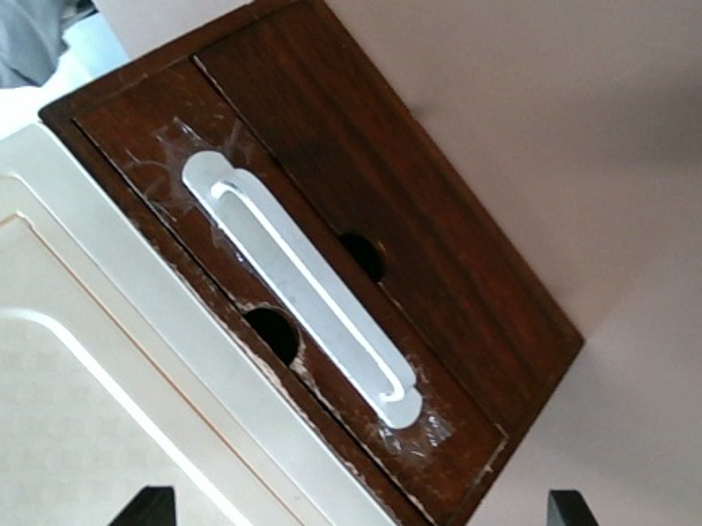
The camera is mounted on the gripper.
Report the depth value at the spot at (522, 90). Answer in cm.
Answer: 38.7 centimeters.
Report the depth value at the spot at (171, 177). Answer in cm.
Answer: 36.8 centimeters.
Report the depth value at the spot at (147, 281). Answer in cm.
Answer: 34.8 centimeters.
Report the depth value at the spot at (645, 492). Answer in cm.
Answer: 56.4 centimeters.
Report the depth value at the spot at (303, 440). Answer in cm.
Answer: 36.8 centimeters.
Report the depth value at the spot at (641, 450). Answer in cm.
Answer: 52.9 centimeters.
